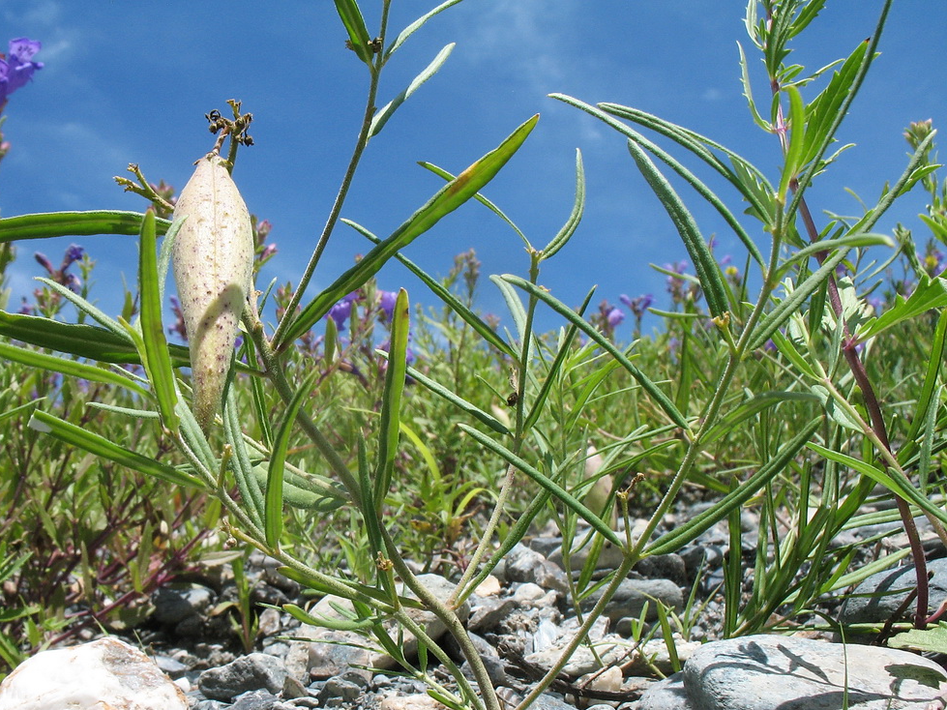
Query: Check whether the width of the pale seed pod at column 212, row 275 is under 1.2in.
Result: yes
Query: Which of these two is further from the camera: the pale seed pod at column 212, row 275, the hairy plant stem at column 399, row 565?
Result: the hairy plant stem
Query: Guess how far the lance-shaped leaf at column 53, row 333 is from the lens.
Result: 9in
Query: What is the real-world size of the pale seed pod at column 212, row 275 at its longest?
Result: 2in
